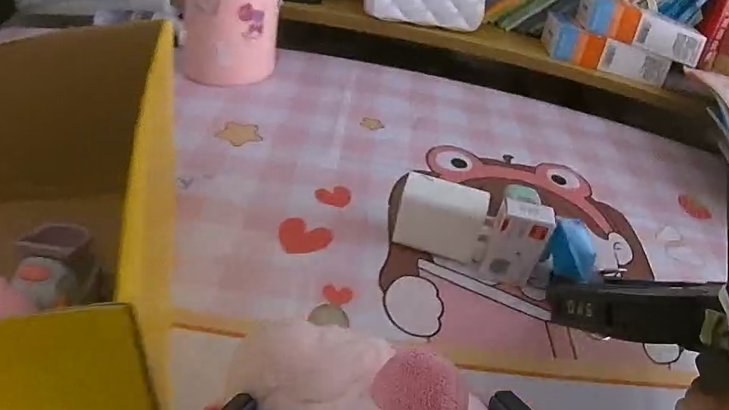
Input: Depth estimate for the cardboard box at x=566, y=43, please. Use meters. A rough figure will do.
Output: 0.55 meters.
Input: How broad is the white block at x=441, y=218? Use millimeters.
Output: 50 millimeters.
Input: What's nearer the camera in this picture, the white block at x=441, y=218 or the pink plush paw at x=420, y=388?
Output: The pink plush paw.
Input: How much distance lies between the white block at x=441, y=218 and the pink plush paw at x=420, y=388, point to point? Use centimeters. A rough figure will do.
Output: 22 centimeters.
